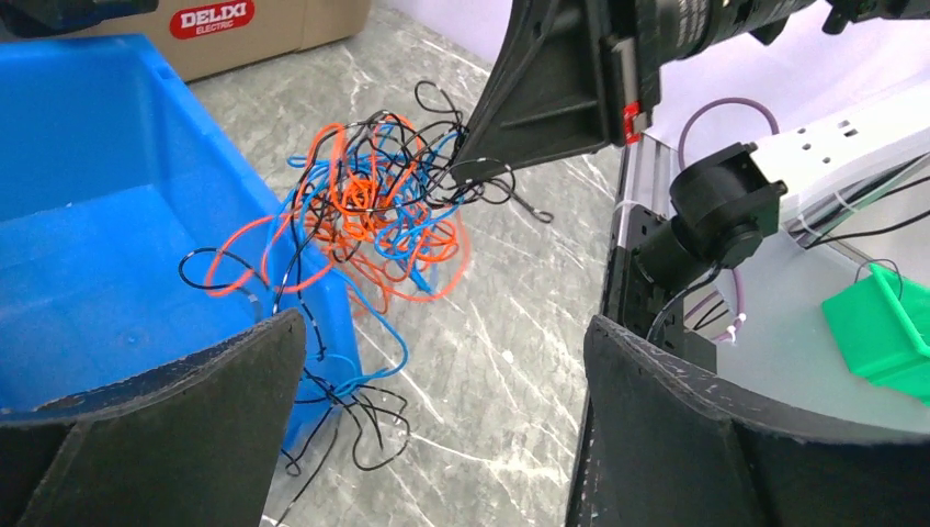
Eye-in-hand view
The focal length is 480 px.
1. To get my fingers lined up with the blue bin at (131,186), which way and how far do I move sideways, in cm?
The side-to-side move that centers the gripper on the blue bin is 23.3 centimetres to the left.
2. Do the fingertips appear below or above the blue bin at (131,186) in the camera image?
The fingertips appear below the blue bin at (131,186) in the camera image.
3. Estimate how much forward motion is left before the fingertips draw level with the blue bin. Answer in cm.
The approach-axis offset between the TCP and the blue bin is 17.2 centimetres.
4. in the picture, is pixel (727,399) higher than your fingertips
No.
